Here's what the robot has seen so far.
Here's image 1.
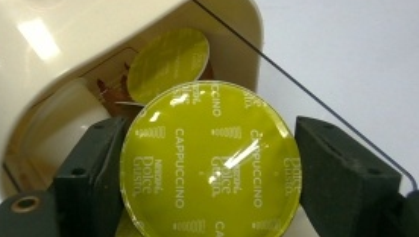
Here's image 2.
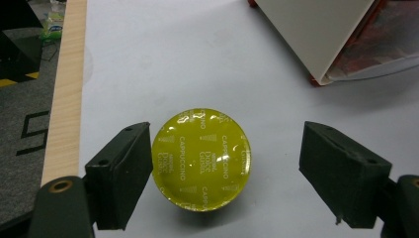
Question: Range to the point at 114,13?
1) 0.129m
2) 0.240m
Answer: 2

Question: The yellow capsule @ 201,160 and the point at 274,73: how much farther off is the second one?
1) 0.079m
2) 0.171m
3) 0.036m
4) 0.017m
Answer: 1

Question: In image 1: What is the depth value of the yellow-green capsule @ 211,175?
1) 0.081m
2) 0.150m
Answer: 1

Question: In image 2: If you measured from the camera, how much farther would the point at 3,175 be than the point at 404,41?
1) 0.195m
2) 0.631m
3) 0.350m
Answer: 2

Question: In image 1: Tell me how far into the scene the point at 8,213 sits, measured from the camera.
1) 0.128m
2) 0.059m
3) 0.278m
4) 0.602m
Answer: 2

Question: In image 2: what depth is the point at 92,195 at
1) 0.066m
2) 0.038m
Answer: 1

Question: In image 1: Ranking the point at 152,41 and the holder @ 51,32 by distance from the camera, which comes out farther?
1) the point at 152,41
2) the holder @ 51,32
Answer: 1

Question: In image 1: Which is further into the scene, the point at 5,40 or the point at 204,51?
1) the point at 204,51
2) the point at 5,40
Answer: 1

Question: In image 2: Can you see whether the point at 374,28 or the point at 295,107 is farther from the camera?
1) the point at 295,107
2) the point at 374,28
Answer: 1

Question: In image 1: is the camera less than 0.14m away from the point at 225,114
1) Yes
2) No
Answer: 1

